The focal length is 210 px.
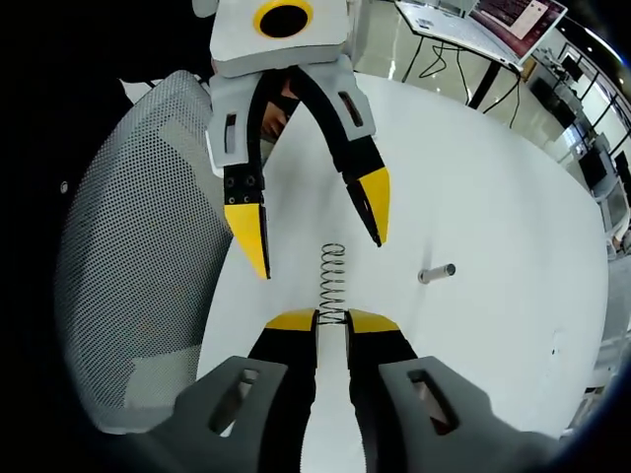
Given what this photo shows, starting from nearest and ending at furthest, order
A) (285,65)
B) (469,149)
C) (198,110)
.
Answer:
(285,65) → (198,110) → (469,149)

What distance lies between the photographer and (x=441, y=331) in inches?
7.45

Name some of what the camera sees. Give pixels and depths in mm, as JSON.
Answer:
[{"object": "white table", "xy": [473, 197], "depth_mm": 254}, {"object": "spring", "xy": [334, 279], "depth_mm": 216}]

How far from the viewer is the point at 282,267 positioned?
0.725 feet

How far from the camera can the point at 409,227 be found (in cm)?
23.7

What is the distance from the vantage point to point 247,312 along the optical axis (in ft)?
0.66

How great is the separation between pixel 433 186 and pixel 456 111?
24.5 cm

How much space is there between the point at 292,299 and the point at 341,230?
3.72 inches

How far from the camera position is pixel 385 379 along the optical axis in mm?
46

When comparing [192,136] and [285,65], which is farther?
[192,136]

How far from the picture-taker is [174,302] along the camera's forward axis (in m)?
0.18

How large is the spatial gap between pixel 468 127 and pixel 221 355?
0.56 meters

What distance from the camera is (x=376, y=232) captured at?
5.10 inches

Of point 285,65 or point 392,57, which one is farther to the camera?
point 392,57

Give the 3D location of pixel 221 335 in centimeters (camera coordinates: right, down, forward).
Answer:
(-11.3, 12.3, 19.0)

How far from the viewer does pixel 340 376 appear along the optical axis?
0.17m

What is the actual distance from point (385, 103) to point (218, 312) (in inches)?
16.58

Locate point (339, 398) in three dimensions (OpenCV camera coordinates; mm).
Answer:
(18, 184, 164)
